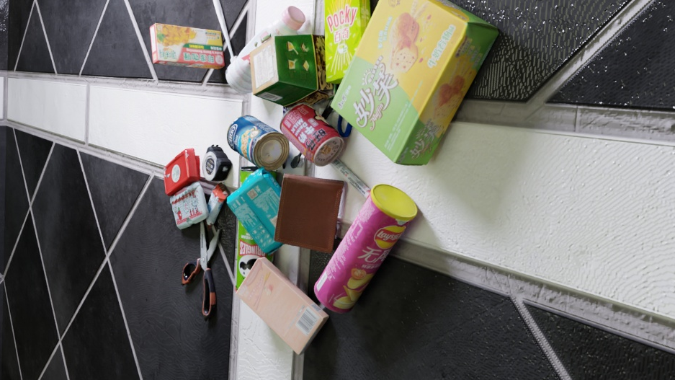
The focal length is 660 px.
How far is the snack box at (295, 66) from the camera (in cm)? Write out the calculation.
Edge pixels: (251, 86), (332, 86)
True size across the view ≈ 13.5 cm
Size in the image = 332 − 251 = 81 px
Distance from the camera = focal length × true size / size in the image = 660 × 13.5 / 81 = 110.0 cm
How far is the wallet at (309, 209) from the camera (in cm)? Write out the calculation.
Edge pixels: (314, 177), (303, 248)
True size across the view ≈ 11.8 cm
Size in the image = √((314 − 303)² + (248 − 177)²) = 72 px
Distance from the camera = focal length × true size / size in the image = 660 × 11.8 / 72 = 108.2 cm
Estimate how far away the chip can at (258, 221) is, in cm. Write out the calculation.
Edge pixels: (262, 168), (237, 289)
True size across the view ≈ 22.7 cm
Size in the image = √((262 − 237)² + (289 − 168)²) = 124 px
Distance from the camera = focal length × true size / size in the image = 660 × 22.7 / 124 = 120.8 cm
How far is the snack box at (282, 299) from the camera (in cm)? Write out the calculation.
Edge pixels: (247, 275), (314, 336)
True size across the view ≈ 15.8 cm
Size in the image = √((314 − 247)² + (336 − 275)²) = 91 px
Distance from the camera = focal length × true size / size in the image = 660 × 15.8 / 91 = 114.6 cm
